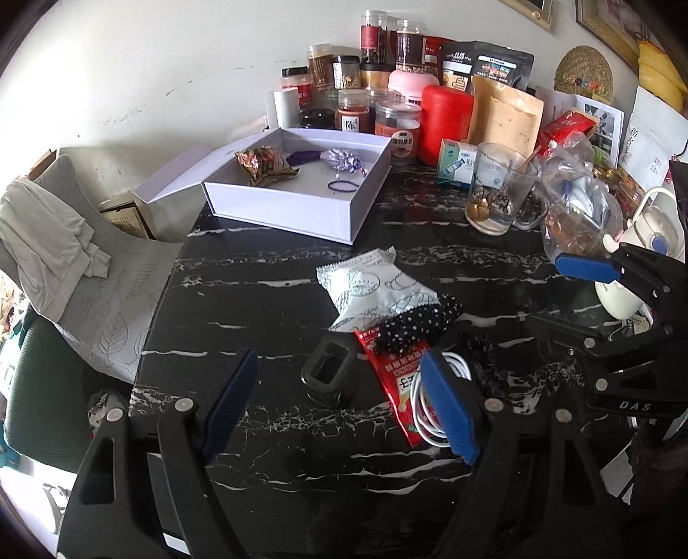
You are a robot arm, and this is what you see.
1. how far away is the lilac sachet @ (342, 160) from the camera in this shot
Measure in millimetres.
412 mm
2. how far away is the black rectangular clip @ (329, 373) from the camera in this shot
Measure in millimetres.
191 mm
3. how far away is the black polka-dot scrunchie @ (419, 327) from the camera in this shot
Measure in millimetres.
215 mm
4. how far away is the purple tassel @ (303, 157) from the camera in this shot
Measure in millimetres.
475 mm
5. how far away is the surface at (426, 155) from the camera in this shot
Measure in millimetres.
460 mm
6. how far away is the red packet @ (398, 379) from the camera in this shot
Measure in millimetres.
207 mm
